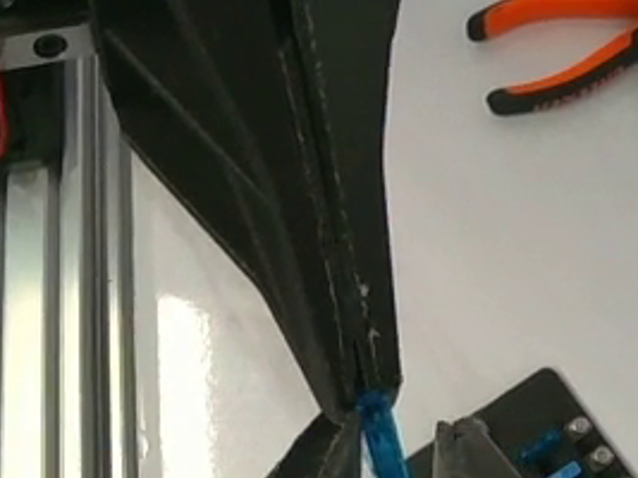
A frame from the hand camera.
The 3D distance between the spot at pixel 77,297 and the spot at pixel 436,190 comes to 18.1 cm.
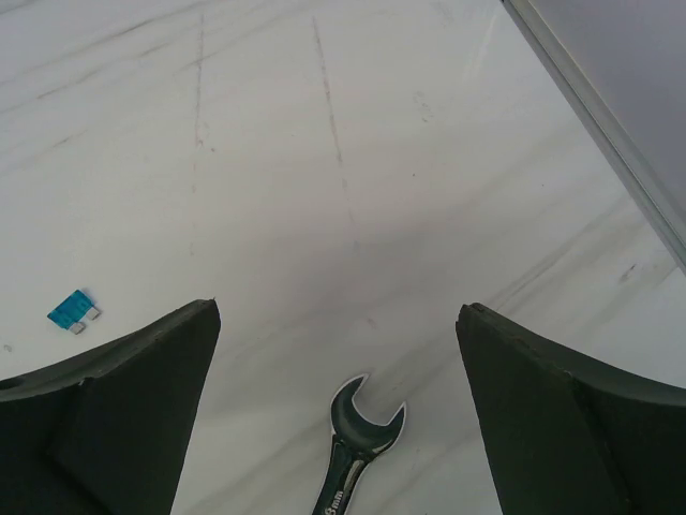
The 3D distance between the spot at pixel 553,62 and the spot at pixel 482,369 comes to 30.7 cm.
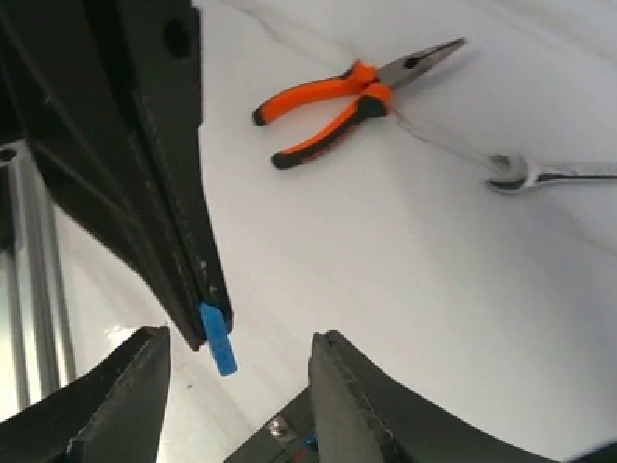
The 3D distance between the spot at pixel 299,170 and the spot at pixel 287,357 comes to 14.0 cm.
